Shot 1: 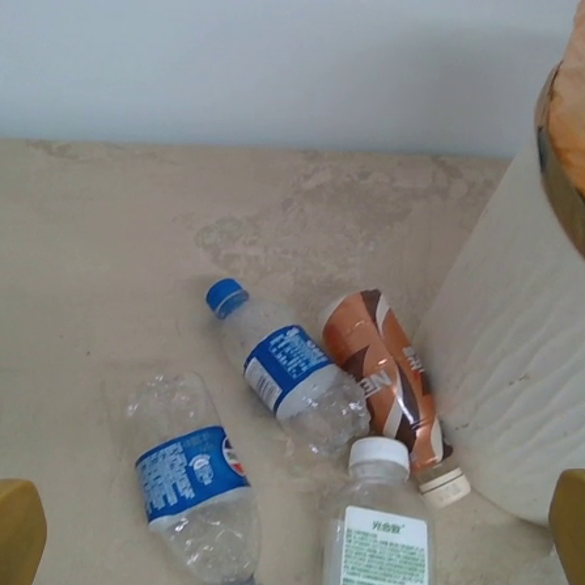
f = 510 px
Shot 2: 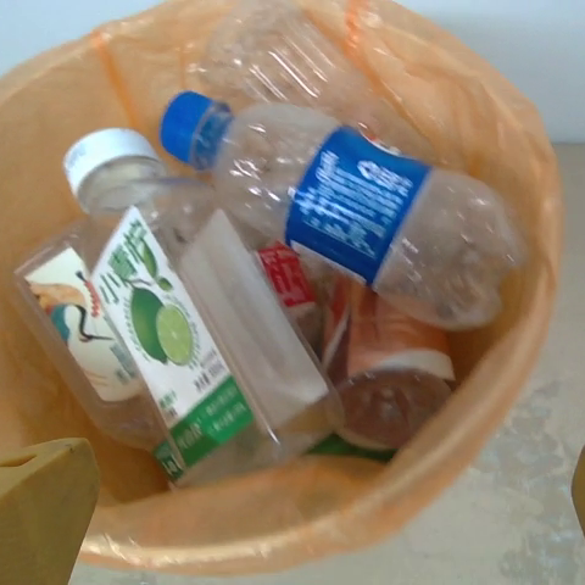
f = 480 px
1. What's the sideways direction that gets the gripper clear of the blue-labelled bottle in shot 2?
left
